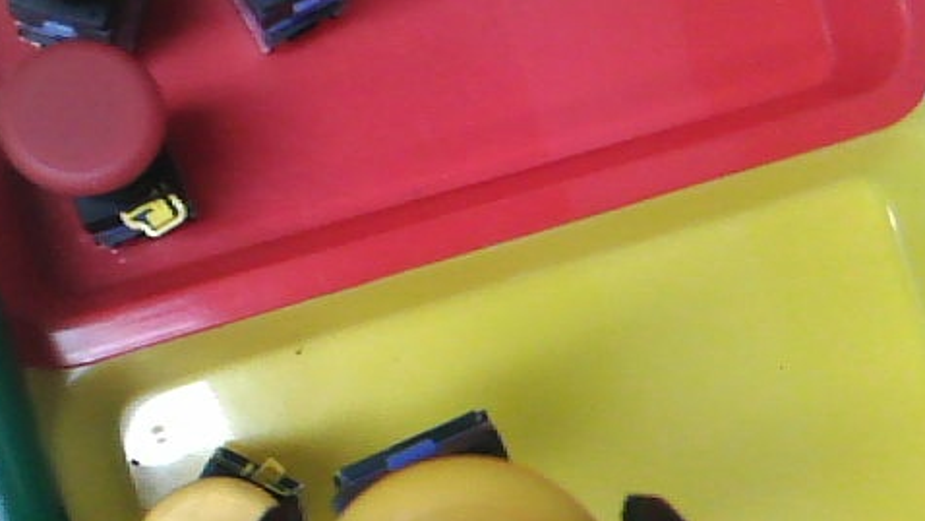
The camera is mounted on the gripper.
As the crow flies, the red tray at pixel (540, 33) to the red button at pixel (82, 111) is six inches.
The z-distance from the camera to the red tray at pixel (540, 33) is thirteen inches.
